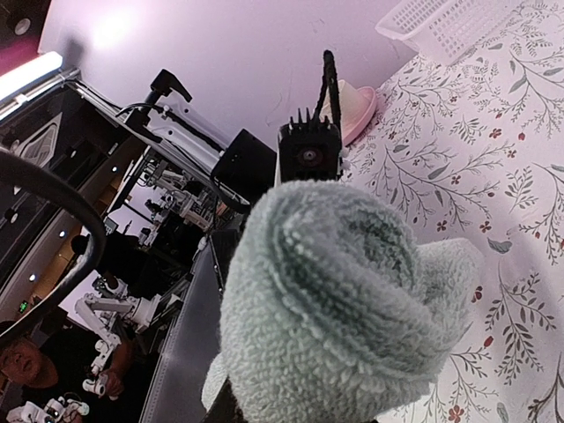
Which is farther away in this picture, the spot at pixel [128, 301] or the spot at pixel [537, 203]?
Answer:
spot at pixel [128, 301]
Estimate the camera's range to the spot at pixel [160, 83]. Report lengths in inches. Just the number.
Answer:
13.8
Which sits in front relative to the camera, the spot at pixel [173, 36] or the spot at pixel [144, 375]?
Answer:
spot at pixel [173, 36]
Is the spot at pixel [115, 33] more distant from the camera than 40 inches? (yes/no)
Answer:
no
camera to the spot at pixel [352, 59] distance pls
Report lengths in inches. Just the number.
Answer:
26.4
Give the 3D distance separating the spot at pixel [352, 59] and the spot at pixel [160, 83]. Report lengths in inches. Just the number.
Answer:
19.9
